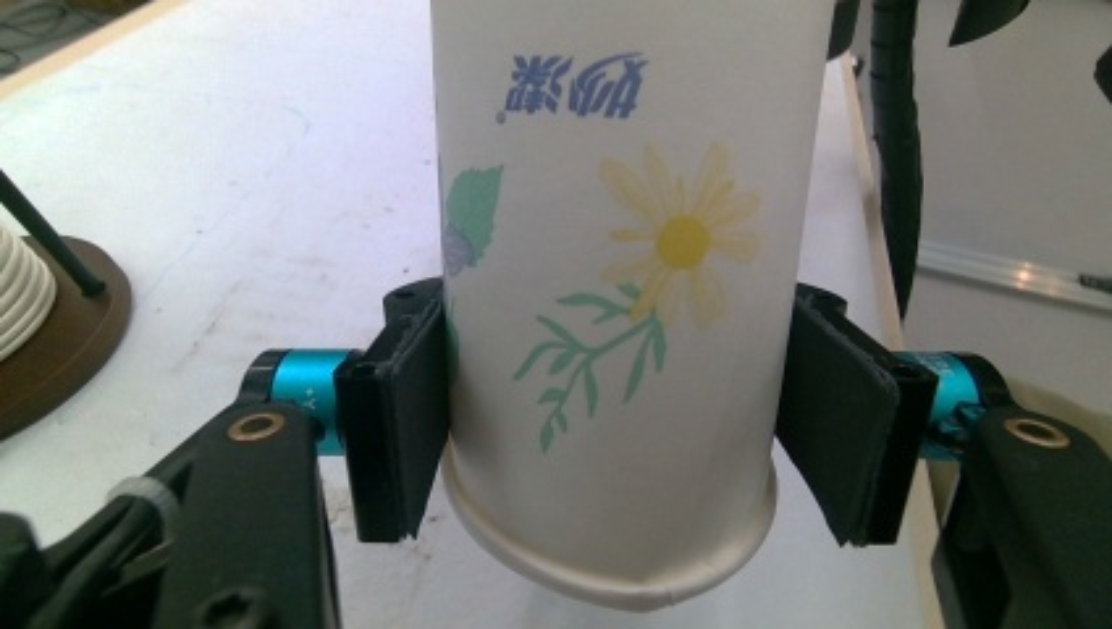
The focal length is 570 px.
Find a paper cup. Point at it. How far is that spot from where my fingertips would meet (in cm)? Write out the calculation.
Where the fingertips would meet: pixel (604, 352), depth ≈ 11.4 cm
Paper cup: pixel (628, 108), depth ≈ 6.8 cm
Ahead = object depth − fingertip depth = 6.8 − 11.4 = -4.6 cm
Right of the fingertips ≈ -0.1 cm
Down from the fingertips ≈ -3.2 cm
Total distance = √(ahead² + right² + down²) = √((-4.6)² + (-0.1)² + (-3.2)²) = 5.6 cm
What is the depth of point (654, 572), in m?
0.087
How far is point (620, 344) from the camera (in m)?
0.078
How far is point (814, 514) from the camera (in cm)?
17.8
